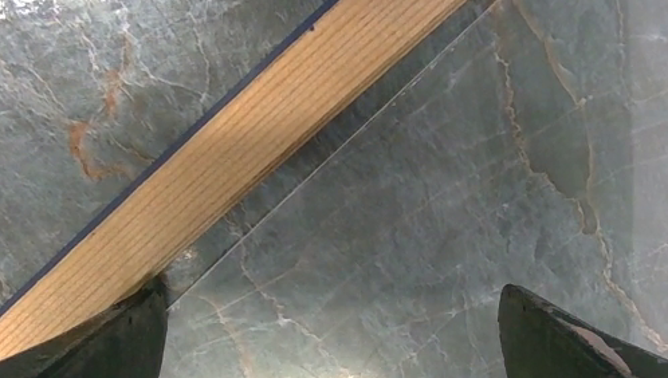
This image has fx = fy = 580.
Give me the range from the camera to the wood rail at <295, 106>. (Unit: millimetres) Leave out the unit.
118

Which is nearer in depth, the point at <157, 248> or the point at <357, 330>?
point at <157, 248>

Camera distance of the point at <167, 58>? (Unit: millimetres) Leave out the unit.
130

